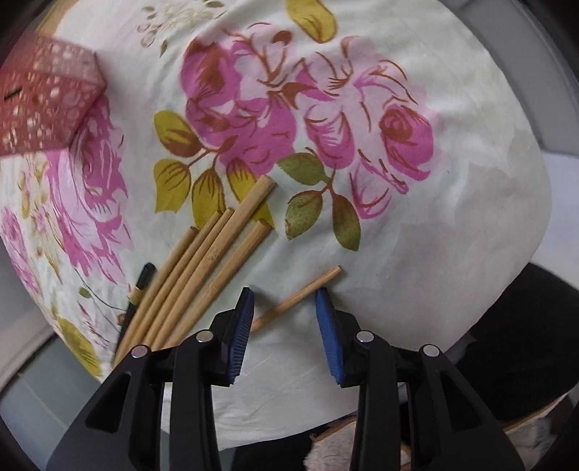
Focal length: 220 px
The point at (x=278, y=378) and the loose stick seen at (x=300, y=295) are 8.1 centimeters apart.
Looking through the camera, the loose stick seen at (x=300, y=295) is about 12.0 centimeters away.
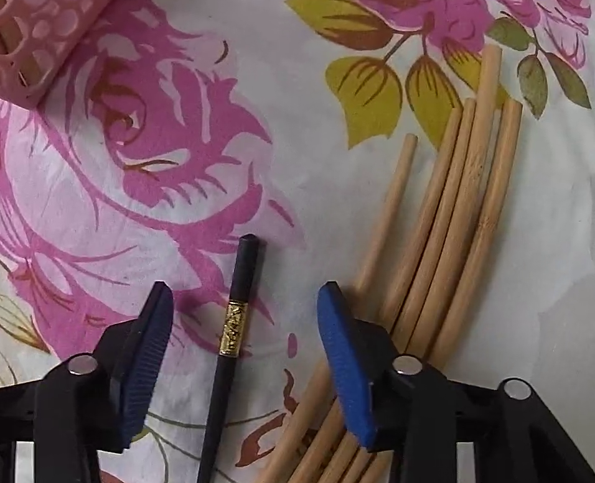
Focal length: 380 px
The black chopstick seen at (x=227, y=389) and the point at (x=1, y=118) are 14.1 centimeters apart.
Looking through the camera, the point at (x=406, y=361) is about 8.9 centimeters away.
